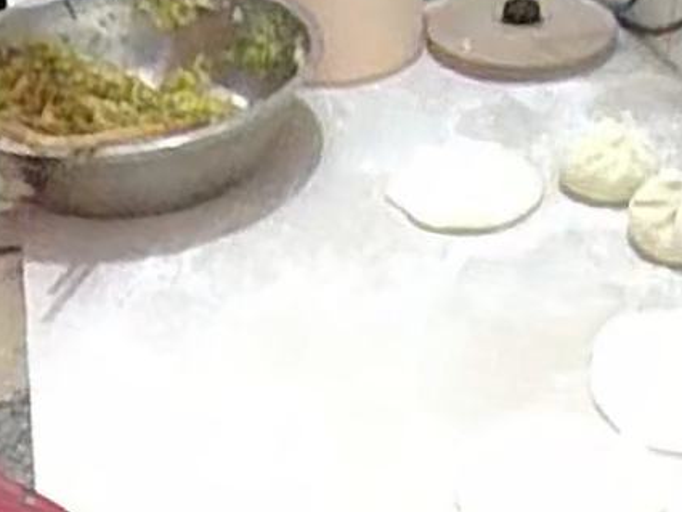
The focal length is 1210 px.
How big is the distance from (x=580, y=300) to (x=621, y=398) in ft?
0.32

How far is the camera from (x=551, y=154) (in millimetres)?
855

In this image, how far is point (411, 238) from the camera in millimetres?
802

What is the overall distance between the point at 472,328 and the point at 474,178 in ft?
0.54

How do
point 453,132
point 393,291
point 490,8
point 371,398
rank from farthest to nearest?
point 490,8
point 453,132
point 393,291
point 371,398

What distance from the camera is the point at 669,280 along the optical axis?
0.75 m

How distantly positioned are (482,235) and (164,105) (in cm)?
29.7

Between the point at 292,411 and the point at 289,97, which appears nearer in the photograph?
the point at 292,411

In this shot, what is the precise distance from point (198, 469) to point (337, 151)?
0.32 meters

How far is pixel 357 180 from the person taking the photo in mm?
866

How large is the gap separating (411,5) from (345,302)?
0.38 metres

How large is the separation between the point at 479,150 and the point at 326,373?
26.7 centimetres

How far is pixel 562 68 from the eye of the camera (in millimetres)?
981

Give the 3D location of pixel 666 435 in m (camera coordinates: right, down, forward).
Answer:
(0.170, 0.094, 0.622)

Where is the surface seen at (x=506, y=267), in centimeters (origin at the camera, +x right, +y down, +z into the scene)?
(10.5, 0.7, 76.7)

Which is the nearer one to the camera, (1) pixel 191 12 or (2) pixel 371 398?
(2) pixel 371 398

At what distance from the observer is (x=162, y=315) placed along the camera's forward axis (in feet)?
2.44

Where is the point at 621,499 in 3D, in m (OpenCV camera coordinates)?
(0.138, 0.120, 0.585)

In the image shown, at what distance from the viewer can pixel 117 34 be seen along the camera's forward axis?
968 millimetres

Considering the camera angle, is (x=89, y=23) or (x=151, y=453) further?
(x=89, y=23)

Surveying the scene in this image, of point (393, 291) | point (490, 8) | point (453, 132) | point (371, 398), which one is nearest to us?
point (371, 398)

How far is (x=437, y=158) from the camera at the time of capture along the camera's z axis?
0.89 m

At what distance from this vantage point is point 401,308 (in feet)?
2.44
